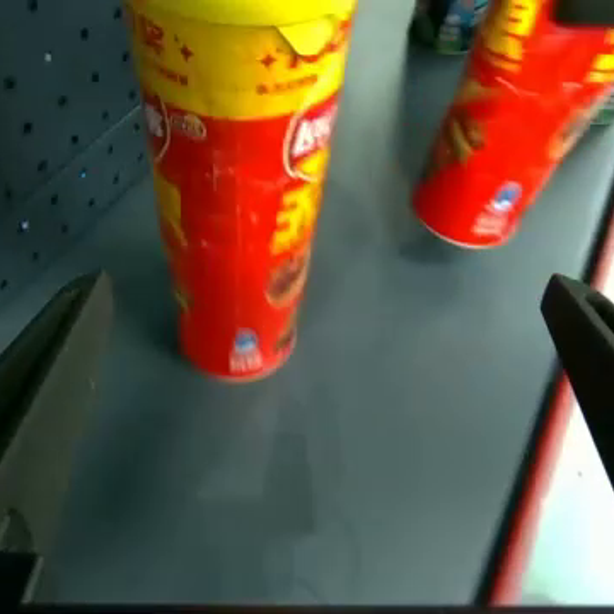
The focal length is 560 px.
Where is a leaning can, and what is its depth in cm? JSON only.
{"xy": [521, 128], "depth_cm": 26.2}
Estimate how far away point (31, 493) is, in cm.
8.6
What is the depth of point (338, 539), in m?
0.253
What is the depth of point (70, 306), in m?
0.110
